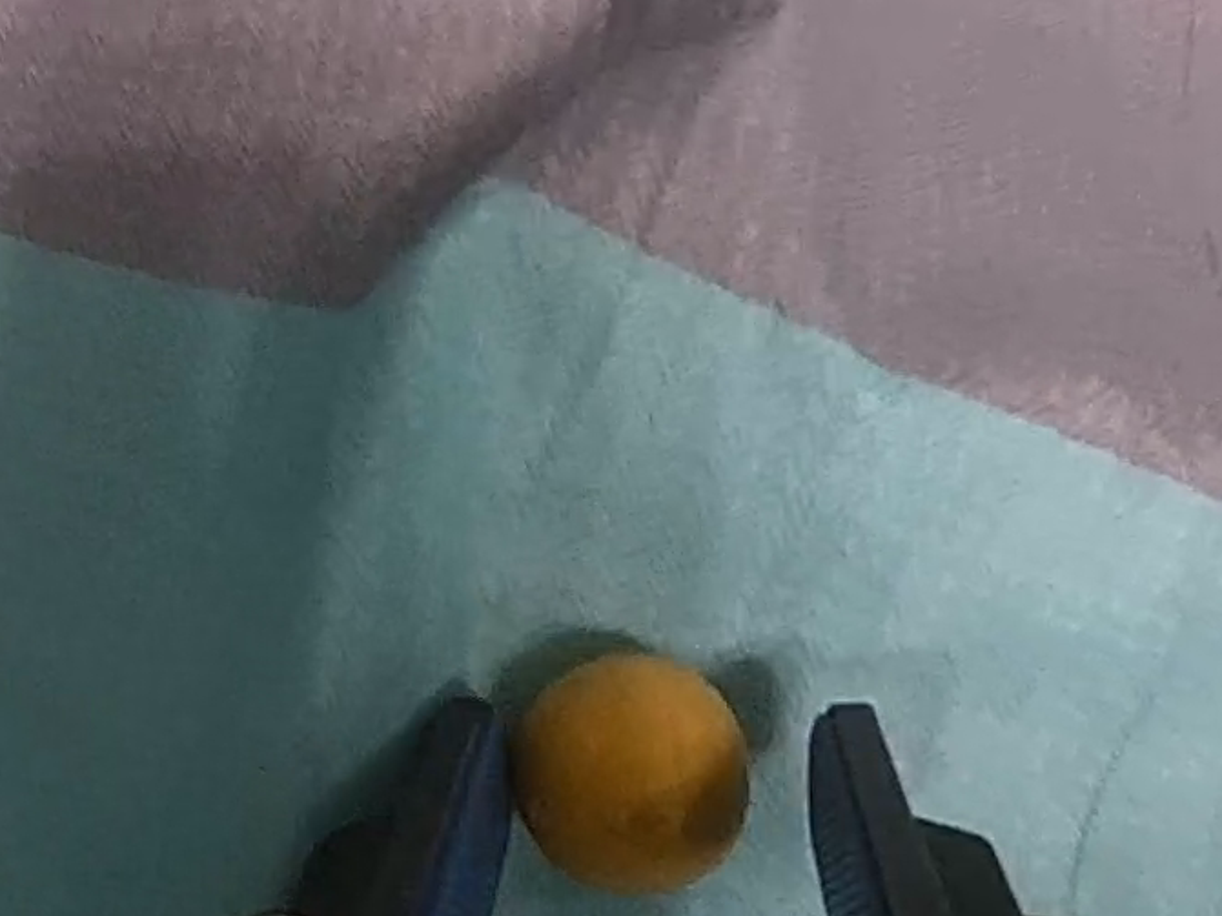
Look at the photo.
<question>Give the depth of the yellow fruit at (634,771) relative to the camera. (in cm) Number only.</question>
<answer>11</answer>
